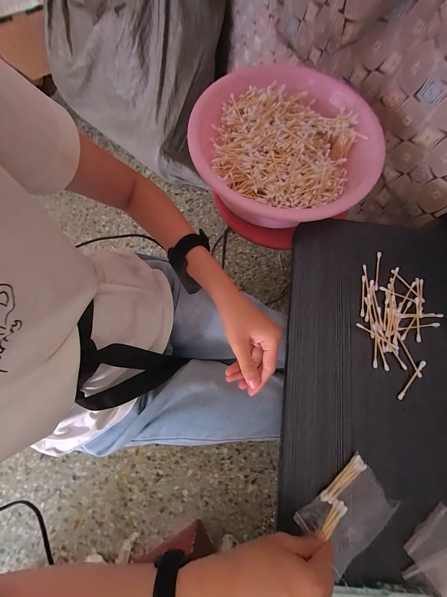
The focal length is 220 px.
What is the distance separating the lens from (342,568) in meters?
0.269

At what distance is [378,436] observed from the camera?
312 mm

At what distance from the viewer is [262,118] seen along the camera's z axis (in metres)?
0.413

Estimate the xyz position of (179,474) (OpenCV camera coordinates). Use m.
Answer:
(-0.146, 0.576, 0.722)

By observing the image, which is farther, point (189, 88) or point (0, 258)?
point (189, 88)

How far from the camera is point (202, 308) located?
1.317 feet

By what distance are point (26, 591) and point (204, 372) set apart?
27.9 centimetres

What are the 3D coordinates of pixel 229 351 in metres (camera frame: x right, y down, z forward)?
(0.011, 0.096, 0.400)

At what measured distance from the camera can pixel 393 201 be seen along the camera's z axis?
1.888 ft

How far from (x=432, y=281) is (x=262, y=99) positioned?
1.161 metres

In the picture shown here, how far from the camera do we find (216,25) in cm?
68.6

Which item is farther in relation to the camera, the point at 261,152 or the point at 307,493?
the point at 261,152

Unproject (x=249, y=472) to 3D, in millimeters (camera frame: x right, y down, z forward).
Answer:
(84, 570, 725)

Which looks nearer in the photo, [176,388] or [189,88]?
[176,388]

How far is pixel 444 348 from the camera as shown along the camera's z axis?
347mm

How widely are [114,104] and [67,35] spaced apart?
187 millimetres

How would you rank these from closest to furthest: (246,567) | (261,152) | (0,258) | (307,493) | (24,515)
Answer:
(0,258) → (246,567) → (307,493) → (261,152) → (24,515)

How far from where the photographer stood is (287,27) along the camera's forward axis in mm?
660

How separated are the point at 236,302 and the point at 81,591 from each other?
0.331 meters

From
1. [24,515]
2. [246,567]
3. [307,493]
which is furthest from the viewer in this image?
[24,515]

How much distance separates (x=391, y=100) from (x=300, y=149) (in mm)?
267

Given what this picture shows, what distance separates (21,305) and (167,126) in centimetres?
82.9

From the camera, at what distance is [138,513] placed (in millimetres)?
692
